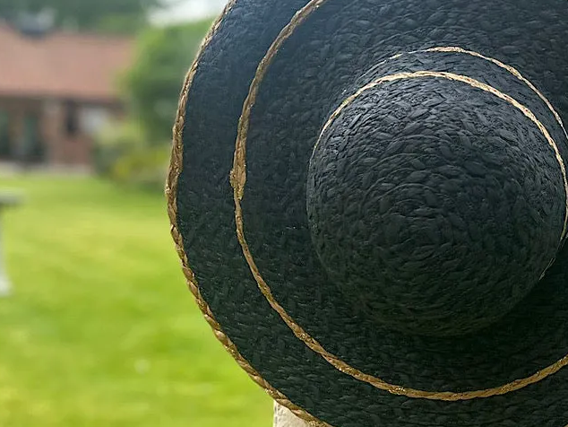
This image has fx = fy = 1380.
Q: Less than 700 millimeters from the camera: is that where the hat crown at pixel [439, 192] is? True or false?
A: False.
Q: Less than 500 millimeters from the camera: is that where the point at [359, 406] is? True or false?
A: False.
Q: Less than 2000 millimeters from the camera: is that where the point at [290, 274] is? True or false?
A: True.
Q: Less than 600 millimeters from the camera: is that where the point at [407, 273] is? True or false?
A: False.
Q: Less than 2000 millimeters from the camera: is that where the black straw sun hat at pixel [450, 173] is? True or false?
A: True.
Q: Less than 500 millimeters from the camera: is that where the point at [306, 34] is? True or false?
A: False.
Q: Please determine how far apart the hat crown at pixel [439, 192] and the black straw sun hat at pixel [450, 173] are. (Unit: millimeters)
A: 15 millimeters.
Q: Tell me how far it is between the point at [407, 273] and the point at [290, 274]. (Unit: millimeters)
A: 128 millimeters.
